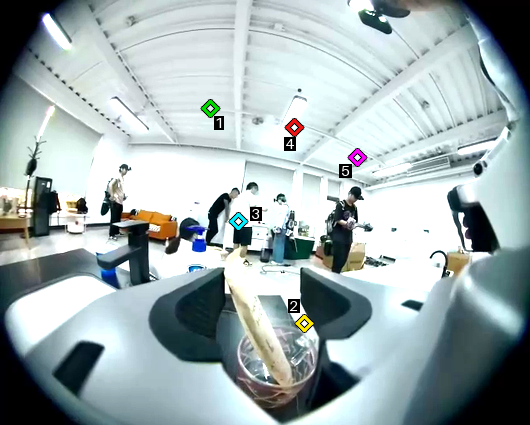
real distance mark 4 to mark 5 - 2.02 m
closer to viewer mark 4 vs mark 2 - mark 2
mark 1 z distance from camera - 1.86 m
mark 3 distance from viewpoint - 2.24 m
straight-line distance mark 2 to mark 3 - 1.79 m
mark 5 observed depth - 2.83 m
